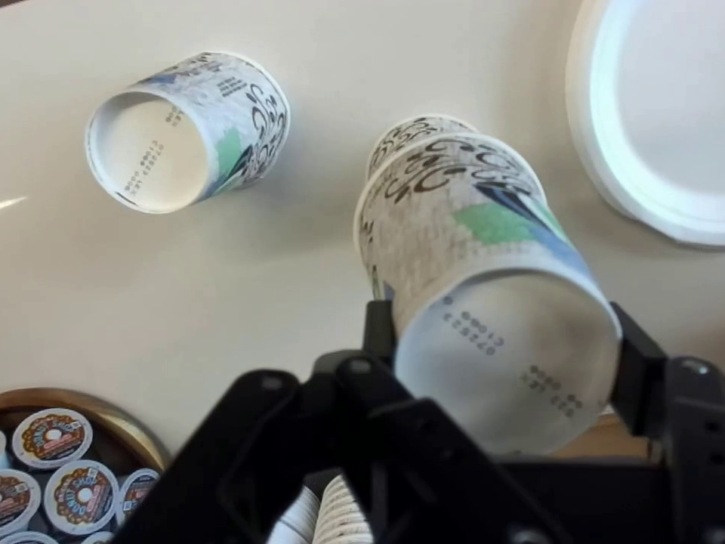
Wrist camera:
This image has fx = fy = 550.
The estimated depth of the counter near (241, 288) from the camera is 16.6 in.
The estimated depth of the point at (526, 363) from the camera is 5.8 in.
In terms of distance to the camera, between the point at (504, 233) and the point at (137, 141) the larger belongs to the point at (137, 141).
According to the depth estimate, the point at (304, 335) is 17.1 in from the camera.
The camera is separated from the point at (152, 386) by 18.3 in.
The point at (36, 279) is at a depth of 17.1 in.
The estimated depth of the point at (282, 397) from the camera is 4.4 in.
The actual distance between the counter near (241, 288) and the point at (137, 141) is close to 6.6 in.
